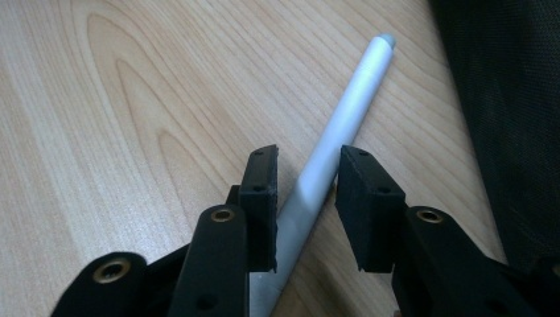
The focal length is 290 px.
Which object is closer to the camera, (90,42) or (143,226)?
(143,226)

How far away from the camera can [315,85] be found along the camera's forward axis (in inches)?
5.24

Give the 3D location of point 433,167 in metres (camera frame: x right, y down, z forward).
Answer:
(0.063, 0.003, 0.116)

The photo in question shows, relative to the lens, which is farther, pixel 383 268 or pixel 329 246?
pixel 329 246

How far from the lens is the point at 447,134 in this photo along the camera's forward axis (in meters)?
0.122

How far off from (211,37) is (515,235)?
152 millimetres

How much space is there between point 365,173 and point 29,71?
0.162 meters

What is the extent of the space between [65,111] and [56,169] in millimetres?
29

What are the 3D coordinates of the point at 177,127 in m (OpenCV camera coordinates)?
(-0.044, -0.014, 0.124)

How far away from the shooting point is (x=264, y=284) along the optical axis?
8.2 cm

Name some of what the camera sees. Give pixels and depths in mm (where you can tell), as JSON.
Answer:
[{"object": "black case", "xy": [515, 99]}, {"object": "light grey pen", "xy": [350, 105], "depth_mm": 110}]

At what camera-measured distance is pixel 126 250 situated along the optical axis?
0.103 m

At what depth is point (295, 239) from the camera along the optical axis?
0.299 feet

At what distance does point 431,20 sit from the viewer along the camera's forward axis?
151 mm

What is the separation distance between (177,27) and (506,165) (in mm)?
159

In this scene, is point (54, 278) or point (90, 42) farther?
point (90, 42)

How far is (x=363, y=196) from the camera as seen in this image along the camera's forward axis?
7.3 centimetres

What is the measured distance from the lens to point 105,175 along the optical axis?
0.377 ft
